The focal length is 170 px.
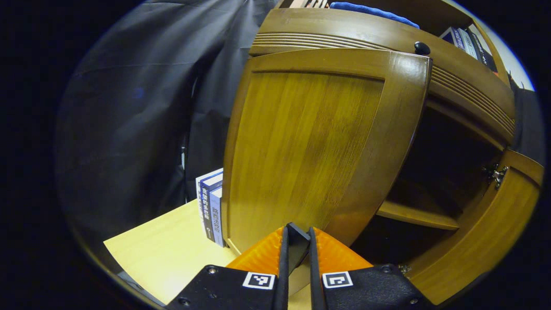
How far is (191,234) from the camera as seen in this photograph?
0.44m

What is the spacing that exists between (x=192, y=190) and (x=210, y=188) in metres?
0.48

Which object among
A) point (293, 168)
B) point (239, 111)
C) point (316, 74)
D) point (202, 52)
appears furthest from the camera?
point (202, 52)

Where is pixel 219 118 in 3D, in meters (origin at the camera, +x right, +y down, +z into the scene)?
(-0.235, -0.171, 0.652)

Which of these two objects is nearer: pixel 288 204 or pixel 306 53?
pixel 306 53

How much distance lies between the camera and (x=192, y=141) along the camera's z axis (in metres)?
0.67

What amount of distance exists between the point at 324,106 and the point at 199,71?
2.085 ft

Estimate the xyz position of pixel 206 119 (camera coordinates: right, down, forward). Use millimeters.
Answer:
(-295, -165, 647)

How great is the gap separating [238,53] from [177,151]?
0.54m

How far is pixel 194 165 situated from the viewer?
715 millimetres

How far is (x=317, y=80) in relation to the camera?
14.2 cm

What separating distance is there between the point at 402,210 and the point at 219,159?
0.70 m

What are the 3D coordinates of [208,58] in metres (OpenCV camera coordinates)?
(-0.294, -0.444, 0.539)

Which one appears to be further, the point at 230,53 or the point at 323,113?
the point at 230,53

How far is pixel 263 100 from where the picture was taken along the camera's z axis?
205 mm

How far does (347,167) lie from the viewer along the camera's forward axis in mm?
129

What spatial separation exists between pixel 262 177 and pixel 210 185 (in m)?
0.22

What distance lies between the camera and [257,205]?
23.0 cm

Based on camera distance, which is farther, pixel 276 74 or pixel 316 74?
pixel 276 74

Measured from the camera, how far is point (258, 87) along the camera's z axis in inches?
8.29

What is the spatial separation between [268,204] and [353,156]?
135mm

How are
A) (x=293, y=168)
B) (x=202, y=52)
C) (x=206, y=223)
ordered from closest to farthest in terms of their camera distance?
(x=293, y=168)
(x=206, y=223)
(x=202, y=52)

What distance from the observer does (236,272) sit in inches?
2.55
